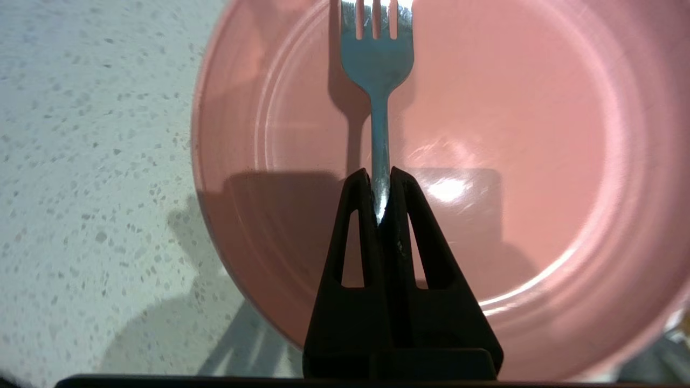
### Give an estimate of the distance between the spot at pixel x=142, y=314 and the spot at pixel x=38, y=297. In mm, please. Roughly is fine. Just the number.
48

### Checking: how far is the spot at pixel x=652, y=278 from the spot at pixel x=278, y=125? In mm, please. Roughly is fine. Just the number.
152

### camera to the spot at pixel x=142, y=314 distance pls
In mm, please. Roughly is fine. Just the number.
149

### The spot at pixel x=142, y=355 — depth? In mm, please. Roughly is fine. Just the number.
148

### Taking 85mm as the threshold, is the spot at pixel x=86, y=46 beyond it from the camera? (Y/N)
Y

